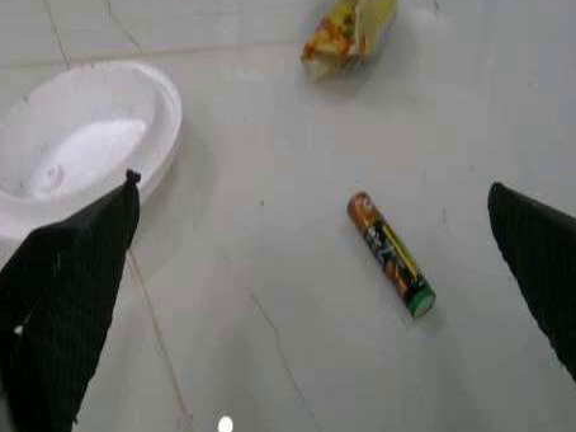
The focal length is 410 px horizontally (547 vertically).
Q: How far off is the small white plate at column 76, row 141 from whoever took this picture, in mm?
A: 226
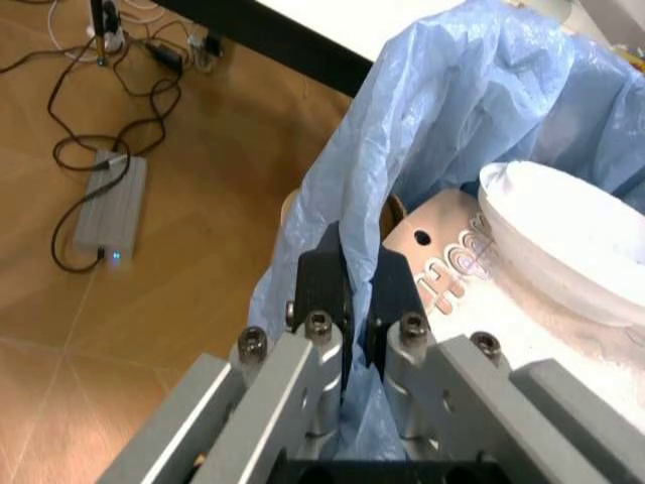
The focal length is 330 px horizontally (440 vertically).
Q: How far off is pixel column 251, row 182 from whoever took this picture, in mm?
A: 1182
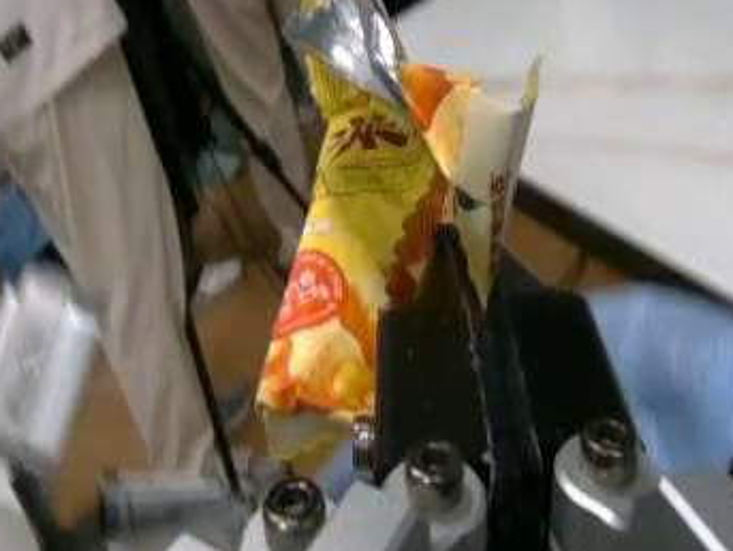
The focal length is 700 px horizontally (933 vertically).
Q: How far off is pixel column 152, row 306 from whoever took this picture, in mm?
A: 1301
